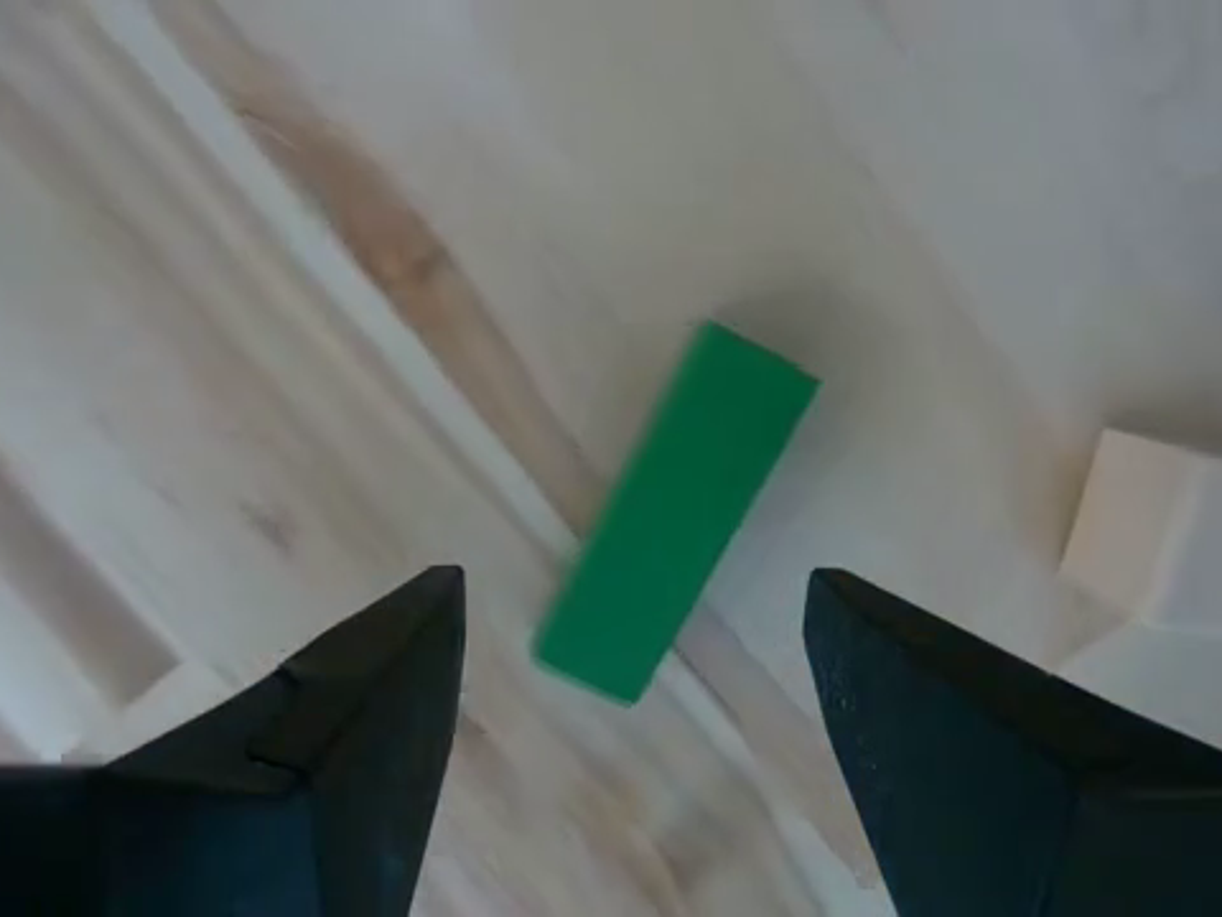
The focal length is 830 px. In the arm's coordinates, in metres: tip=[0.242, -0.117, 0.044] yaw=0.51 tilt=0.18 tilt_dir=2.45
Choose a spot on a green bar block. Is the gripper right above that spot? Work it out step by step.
Green bar block: at (675, 508)
Going straight down, the gripper lands at: (646, 521)
Error right in the image ≈ 0.005 m
Error up in the image ≈ 0.003 m
Image right, in the arm's axes = (cos(yaw), sin(yaw)) = (cos(0.51), sin(0.51)) = (0.873, 0.488)
Image up, in the arm's axes = (-sin(yaw), cos(yaw)) = (-0.488, 0.873)
Move = error right × image right + error up × image up = 0.005 × (0.873, 0.488) + 0.003 × (-0.488, 0.873) = (0.003, 0.005) m
Goal = tip + move = (0.242, -0.117) + (0.003, 0.005) = (0.245, -0.112) m
Length of the move = √(0.003² + 0.005²) = 0.006 m
Lined up (within 0.02 m)? 0.006 < 0.02, so yes
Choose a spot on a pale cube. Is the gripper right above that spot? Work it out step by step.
Pale cube: at (1195, 536)
Going straight down, the gripper lands at: (646, 521)
Error right in the image ≈ 0.096 m
Error up in the image ≈ 0.000 m
Image right, in the arm's axes = (cos(yaw), sin(yaw)) = (cos(0.51), sin(0.51)) = (0.873, 0.488)
Image up, in the arm's axes = (-sin(yaw), cos(yaw)) = (-0.488, 0.873)
Move = error right × image right + error up × image up = 0.096 × (0.873, 0.488) + 0.000 × (-0.488, 0.873) = (0.084, 0.047) m
Goal = tip + move = (0.242, -0.117) + (0.084, 0.047) = (0.326, -0.070) m
Length of the move = √(0.084² + 0.047²) = 0.096 m
Lined up (within 0.02 m)? 0.096 ≥ 0.02, so no
